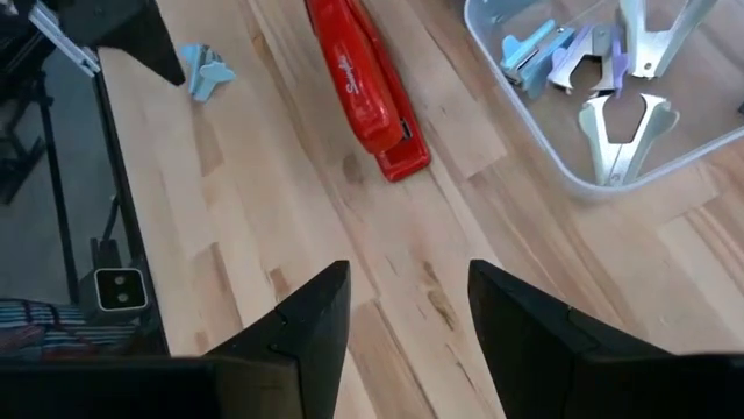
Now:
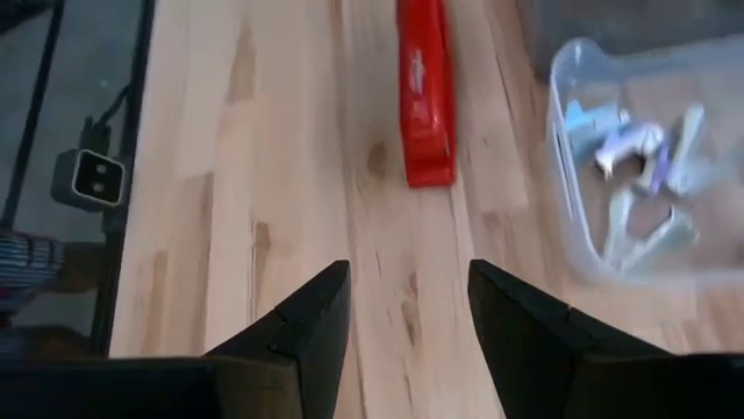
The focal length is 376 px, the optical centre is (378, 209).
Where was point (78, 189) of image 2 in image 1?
[105, 306]
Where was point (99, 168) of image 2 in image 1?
[117, 280]
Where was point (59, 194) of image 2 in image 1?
[92, 318]
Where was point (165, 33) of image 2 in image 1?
[129, 135]
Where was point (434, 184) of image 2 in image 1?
[412, 169]
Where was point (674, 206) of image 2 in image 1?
[645, 94]
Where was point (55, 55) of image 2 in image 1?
[63, 191]
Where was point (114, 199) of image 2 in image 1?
[142, 302]
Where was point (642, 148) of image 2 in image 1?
[593, 50]
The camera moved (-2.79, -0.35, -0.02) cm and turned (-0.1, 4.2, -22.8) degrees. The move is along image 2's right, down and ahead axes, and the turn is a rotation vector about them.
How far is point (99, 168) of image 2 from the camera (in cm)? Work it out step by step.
In image 1: (117, 280)
Lens distortion: small
Corrected for the turn = (117, 280) rotated by (0.1, -4.2, 22.8) degrees = (67, 165)
Parallax in x = 67 - 99 = -32 px
Pixels from centre = 67 - 378 = -311 px
Depth = (focal length * move right - pixels from centre * move ahead) / parallax = (376 * (-2.79) - (-311) * (-0.02)) / (-32) = (-1049.04 - 6.22) / (-32) = -1055.26 / (-32) = 33.0 cm
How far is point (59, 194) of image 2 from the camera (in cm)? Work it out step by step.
In image 1: (92, 318)
Lens distortion: small
Corrected for the turn = (92, 318) rotated by (0.1, -4.2, 22.8) degrees = (25, 192)
Parallax in x = 25 - 59 = -34 px
Pixels from centre = 25 - 378 = -353 px
Depth = (focal length * move right - pixels from centre * move ahead) / parallax = (376 * (-2.79) - (-353) * (-0.02)) / (-34) = (-1049.04 - 7.06) / (-34) = -1056.1 / (-34) = 31.1 cm
